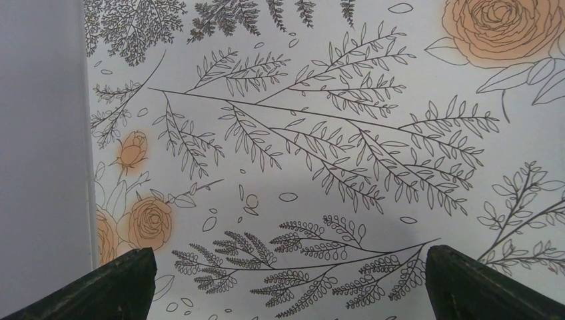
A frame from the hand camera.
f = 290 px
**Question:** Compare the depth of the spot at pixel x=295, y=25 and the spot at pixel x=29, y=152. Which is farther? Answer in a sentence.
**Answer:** It's the spot at pixel x=29, y=152.

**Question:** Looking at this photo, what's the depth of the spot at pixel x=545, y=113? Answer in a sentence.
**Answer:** I'd say 3.8 inches.

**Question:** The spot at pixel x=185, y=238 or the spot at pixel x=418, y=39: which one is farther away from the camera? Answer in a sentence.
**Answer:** The spot at pixel x=185, y=238 lies farther out.

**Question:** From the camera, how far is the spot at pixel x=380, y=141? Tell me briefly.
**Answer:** Roughly 4.4 inches from the viewpoint.

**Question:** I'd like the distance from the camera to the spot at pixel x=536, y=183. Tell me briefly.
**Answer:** Approximately 3.7 inches.

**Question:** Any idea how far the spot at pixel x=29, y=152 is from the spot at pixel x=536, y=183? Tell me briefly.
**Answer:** 10.0 inches

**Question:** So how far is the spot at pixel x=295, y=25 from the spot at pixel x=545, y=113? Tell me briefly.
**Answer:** ~4.0 inches

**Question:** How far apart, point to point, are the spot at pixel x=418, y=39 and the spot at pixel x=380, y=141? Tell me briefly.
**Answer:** Estimated: 1.7 inches.

